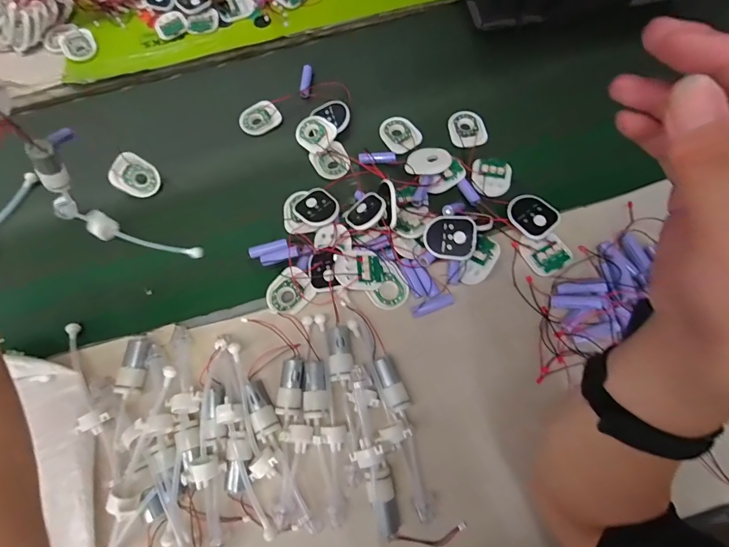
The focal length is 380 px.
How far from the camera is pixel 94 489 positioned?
1.322ft

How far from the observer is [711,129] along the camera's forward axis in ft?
0.503

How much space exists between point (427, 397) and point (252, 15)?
0.646 m

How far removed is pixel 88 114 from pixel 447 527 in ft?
2.358

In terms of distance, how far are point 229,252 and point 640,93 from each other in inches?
23.34

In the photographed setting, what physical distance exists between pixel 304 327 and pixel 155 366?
169mm

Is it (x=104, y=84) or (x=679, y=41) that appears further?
(x=104, y=84)

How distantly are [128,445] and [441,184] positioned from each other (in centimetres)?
46.5

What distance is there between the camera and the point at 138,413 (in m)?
0.427

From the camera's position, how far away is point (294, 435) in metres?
0.394

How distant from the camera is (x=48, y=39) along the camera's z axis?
628 millimetres

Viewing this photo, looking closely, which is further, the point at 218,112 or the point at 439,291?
the point at 218,112

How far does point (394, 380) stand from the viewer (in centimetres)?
41.7

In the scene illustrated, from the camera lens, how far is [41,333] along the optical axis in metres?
0.470

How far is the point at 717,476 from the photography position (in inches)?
15.23

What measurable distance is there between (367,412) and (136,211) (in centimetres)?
45.8

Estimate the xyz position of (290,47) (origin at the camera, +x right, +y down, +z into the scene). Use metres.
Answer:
(-0.122, -0.373, 0.632)

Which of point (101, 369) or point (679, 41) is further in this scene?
point (101, 369)

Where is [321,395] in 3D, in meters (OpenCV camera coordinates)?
(-0.046, 0.130, 0.409)

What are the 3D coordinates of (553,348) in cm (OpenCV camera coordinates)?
(21.3, 8.4, 43.0)

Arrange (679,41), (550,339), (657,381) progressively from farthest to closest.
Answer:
(550,339), (657,381), (679,41)

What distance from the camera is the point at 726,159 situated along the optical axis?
15.2 centimetres

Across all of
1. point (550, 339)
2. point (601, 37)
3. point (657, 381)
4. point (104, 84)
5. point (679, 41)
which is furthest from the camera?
point (601, 37)
